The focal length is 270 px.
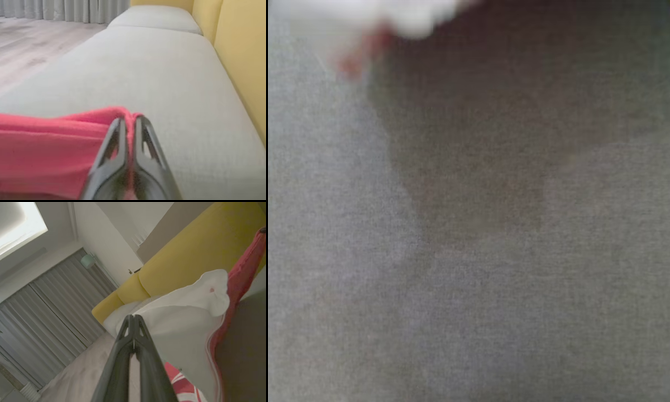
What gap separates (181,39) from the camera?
1088mm

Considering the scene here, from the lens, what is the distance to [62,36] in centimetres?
263.8

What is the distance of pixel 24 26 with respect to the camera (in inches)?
118.04

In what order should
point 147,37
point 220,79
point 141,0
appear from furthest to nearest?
point 141,0
point 147,37
point 220,79

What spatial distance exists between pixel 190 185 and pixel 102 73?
1.158 feet

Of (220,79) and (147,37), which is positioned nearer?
(220,79)

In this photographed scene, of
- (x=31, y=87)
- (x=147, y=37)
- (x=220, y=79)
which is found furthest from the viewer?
(x=147, y=37)

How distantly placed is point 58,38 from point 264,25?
217.2 centimetres

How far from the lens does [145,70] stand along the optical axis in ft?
2.212

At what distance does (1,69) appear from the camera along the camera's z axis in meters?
1.668

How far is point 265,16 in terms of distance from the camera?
0.679 m

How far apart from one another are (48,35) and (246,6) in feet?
7.140

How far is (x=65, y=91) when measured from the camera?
21.55 inches

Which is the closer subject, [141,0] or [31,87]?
[31,87]

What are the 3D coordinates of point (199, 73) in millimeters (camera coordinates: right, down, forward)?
(180, -71, 722)

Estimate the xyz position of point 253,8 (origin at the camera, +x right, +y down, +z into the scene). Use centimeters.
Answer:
(35.7, -27.0, 79.0)

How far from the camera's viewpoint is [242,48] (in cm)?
83.4

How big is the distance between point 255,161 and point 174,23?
1.249 metres

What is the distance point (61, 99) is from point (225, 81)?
0.434 meters

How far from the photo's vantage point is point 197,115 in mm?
501

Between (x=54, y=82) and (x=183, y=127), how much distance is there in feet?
1.012

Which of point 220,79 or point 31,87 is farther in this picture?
point 220,79

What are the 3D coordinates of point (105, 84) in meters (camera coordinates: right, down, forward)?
(-0.060, -0.034, 0.580)
